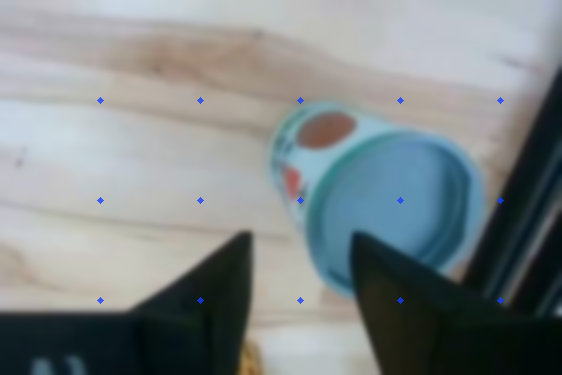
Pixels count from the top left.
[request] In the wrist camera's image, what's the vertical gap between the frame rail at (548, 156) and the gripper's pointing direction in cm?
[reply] 0.5 cm up.
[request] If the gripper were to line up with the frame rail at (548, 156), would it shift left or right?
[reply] Right.
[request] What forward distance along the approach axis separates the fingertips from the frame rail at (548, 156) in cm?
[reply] Approximately 9.7 cm.
